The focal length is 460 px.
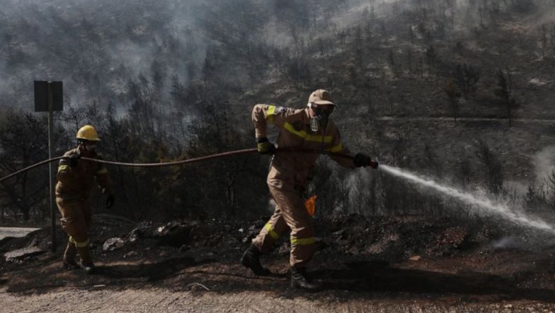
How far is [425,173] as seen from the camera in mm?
45688

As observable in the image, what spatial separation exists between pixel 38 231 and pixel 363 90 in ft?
219

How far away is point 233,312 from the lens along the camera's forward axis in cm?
385

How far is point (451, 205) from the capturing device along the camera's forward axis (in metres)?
25.8

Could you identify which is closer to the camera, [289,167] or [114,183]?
[289,167]

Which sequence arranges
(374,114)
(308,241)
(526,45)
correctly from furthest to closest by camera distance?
1. (526,45)
2. (374,114)
3. (308,241)

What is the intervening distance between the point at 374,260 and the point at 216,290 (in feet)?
5.31

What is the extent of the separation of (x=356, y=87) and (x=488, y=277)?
70128 millimetres

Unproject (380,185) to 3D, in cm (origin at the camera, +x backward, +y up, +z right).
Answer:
(-3422, -213, 759)

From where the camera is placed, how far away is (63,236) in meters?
7.50

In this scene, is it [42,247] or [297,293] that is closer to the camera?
[297,293]

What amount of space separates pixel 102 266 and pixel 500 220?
485 cm

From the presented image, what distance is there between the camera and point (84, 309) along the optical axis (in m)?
4.27

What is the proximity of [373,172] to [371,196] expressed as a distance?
477 centimetres

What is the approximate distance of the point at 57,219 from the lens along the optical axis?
72.1 ft

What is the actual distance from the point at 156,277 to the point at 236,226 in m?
1.45

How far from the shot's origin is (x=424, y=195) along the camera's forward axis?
94.6 ft

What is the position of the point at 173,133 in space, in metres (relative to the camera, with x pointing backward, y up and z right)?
(-74.62, 3.72, -16.79)

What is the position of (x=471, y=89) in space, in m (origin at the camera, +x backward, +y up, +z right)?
(-66.12, 9.59, 27.67)

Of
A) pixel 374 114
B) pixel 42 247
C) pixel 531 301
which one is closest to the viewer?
pixel 531 301

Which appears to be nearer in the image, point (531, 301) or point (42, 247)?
point (531, 301)

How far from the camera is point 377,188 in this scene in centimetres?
3450

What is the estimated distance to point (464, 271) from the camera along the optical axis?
423cm
